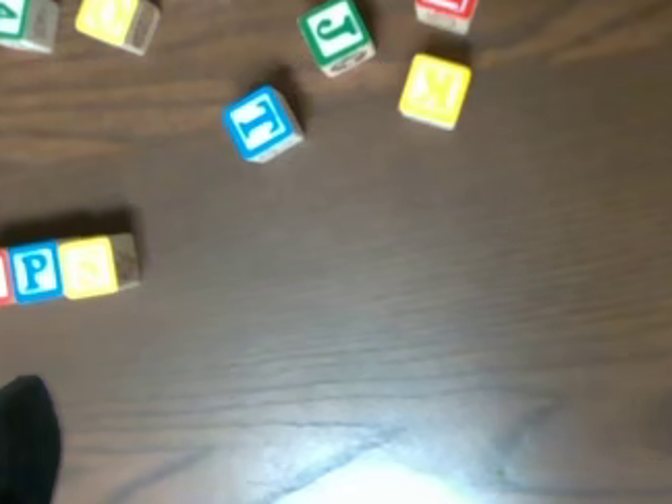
Q1. Tearing strips off a print of this image starting at its top, which of the yellowish cube located at [438, 77] or the blue block located at [34, 258] is torn away first?
A1. the yellowish cube

Q2. When a scanner sweeps this picture from top to bottom, does it reach the blue block located at [34, 258] earlier than the yellowish cube located at [438, 77]?
A2. no

Q3. Is the yellowish cube located at [438, 77] neither left of the centre nor in the exact middle of the photo?
A3. yes

